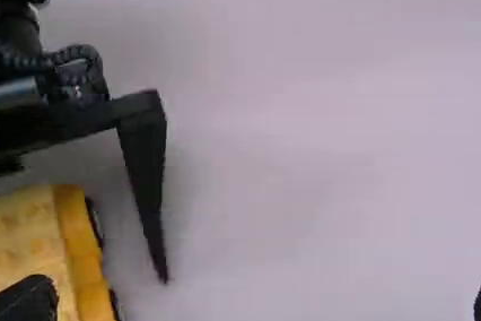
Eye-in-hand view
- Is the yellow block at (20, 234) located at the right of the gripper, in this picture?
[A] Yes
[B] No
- B
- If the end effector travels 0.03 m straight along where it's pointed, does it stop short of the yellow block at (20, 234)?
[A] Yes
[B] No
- A
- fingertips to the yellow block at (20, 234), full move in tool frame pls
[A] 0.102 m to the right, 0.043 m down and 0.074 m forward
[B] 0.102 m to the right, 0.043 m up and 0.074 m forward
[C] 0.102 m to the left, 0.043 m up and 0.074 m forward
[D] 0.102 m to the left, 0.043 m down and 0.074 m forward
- D
